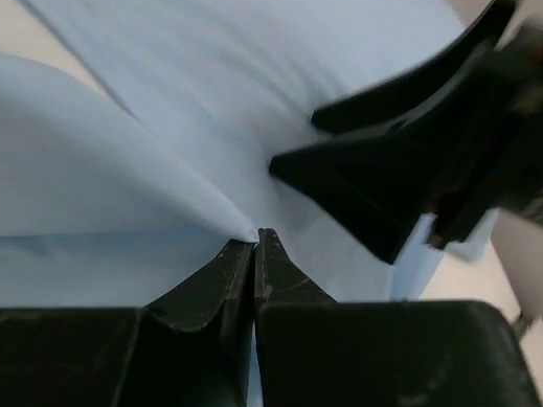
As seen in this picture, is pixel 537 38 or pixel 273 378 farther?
pixel 537 38

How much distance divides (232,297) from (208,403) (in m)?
0.024

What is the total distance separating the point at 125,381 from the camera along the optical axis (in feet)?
0.103

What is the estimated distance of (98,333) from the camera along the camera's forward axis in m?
0.033

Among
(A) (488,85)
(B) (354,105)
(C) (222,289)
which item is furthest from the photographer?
(B) (354,105)

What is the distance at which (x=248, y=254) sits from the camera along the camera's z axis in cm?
11.3

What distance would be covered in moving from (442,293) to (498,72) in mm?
514

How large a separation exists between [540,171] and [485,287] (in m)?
0.573

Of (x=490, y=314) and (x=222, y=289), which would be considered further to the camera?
(x=222, y=289)

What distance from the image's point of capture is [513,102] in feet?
0.446

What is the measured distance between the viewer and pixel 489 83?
0.445 feet

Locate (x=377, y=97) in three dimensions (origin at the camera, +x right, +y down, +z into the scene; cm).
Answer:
(6.0, -6.0, 23.0)

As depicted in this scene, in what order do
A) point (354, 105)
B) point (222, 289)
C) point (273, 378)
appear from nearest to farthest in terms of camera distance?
point (273, 378) → point (222, 289) → point (354, 105)

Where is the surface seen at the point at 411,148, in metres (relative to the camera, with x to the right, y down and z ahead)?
(0.057, -0.023, 0.167)

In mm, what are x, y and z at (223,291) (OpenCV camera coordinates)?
(-10, 19, 87)

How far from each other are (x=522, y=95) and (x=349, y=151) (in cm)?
7.2

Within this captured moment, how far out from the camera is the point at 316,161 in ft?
0.655

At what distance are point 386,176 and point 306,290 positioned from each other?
106mm

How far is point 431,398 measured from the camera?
30 millimetres

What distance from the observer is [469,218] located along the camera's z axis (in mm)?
175

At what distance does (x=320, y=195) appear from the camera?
20.7 centimetres

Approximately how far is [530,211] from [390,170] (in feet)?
0.197

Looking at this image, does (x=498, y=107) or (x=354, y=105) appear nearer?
(x=498, y=107)
